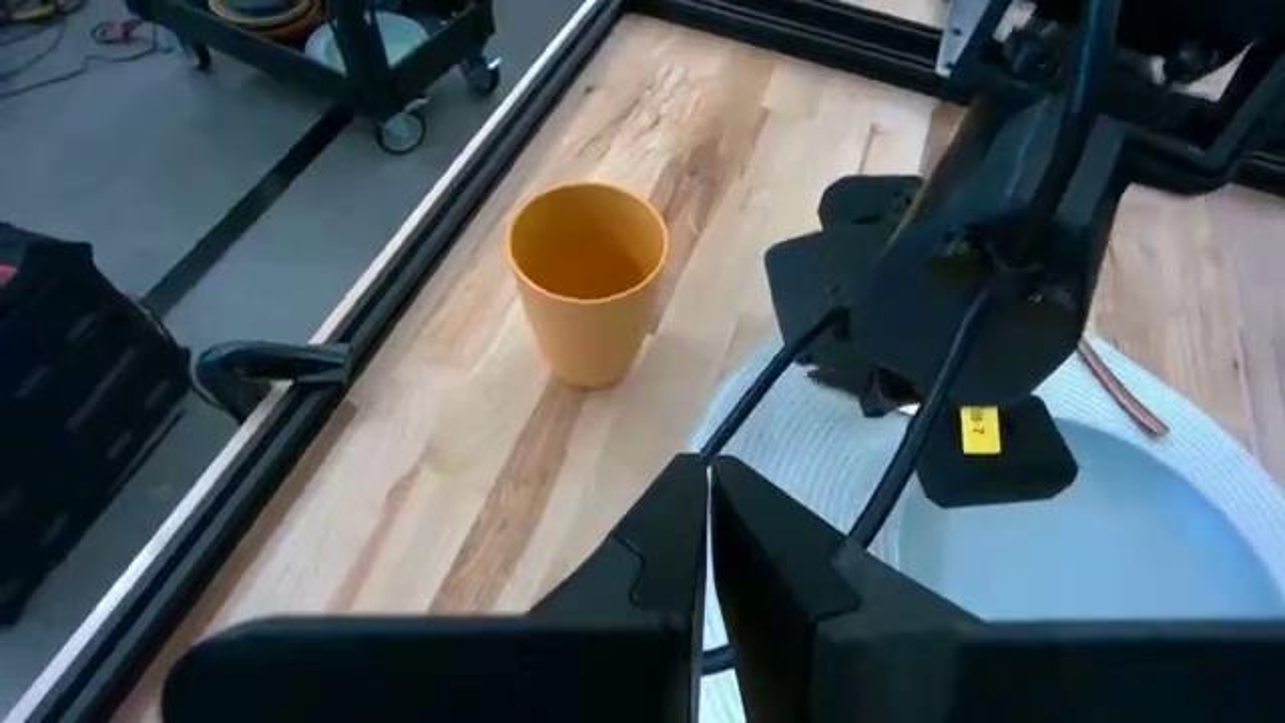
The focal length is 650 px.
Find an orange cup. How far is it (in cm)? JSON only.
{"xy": [587, 231], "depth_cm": 35.0}
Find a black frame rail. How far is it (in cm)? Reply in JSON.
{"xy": [840, 37], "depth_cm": 57.8}
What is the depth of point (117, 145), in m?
1.544
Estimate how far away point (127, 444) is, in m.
1.107
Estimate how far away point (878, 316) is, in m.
0.202
